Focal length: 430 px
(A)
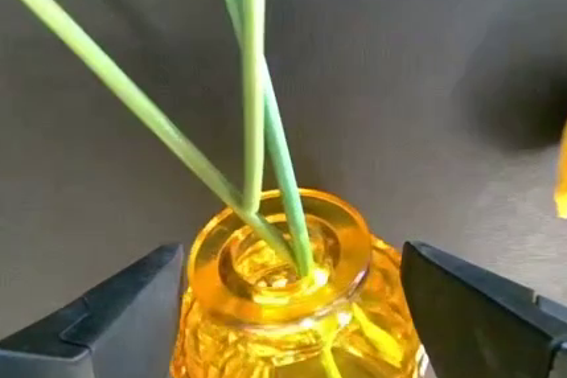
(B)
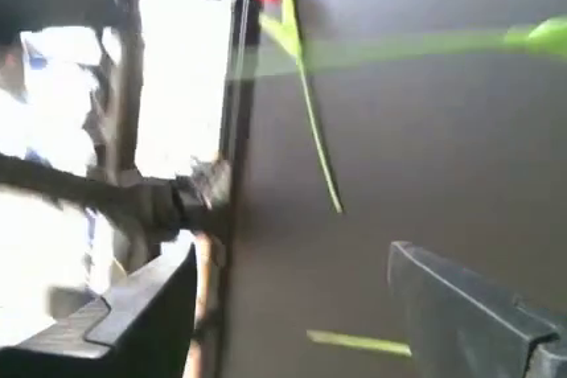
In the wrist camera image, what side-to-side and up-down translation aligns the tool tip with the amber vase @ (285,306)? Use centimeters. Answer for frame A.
left: 0.5, down: 0.5
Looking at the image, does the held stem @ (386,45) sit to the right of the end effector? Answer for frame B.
yes
